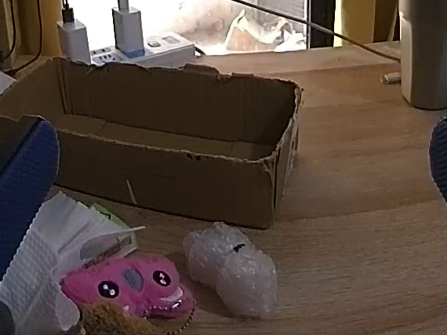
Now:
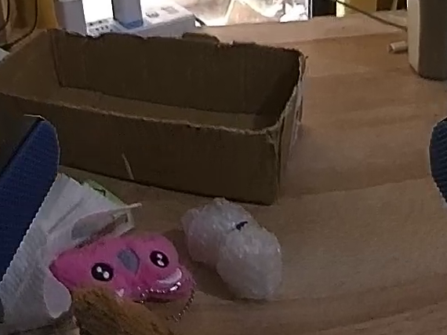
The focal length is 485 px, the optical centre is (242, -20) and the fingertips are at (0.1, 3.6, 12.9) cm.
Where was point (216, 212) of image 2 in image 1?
[215, 235]
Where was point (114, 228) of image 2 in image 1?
[119, 249]
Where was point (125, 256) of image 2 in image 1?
[130, 276]
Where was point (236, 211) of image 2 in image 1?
[234, 234]
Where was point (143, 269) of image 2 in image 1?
[146, 287]
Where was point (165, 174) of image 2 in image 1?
[166, 199]
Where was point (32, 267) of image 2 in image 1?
[44, 284]
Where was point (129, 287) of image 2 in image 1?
[133, 304]
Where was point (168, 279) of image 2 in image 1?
[170, 297]
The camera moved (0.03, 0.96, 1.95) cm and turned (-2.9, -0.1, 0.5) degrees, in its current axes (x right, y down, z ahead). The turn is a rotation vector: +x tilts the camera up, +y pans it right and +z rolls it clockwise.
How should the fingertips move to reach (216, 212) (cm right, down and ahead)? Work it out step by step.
Match in image 1: (215, 235)
Lens distortion: too large to triangulate
Depth by eye ≈ 26.0 cm
Right of the camera ≈ -1.5 cm
Down from the camera ≈ 13.5 cm
Offset = (right, down, depth) - fingertips = (-1.5, 13.5, 26.0) - (0.1, 3.6, 12.9) = (-1.6, 9.9, 13.1) cm
Between the fingers? no
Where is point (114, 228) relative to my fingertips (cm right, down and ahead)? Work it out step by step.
Match in image 1: (119, 249)
Lens distortion: too large to triangulate
Depth by eye ≈ 27.4 cm
Right of the camera ≈ -8.3 cm
Down from the camera ≈ 15.9 cm
Offset = (right, down, depth) - fingertips = (-8.3, 15.9, 27.4) - (0.1, 3.6, 12.9) = (-8.4, 12.3, 14.5) cm
Between the fingers? no
